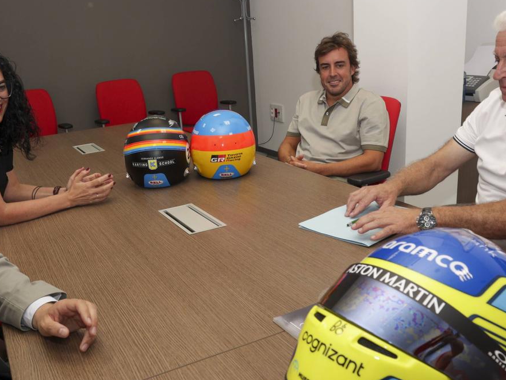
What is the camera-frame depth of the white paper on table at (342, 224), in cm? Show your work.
Edges: (299, 226), (377, 208)
Physical size across the line of sight ≈ 26.4 cm
Size in pixels = √((377 - 299)² + (226 - 208)²) = 80 px
Focal length ≈ 520 px
Distance from the camera = focal length · physical size / size in pixels = 520 · 26.4 / 80 = 171.6 cm
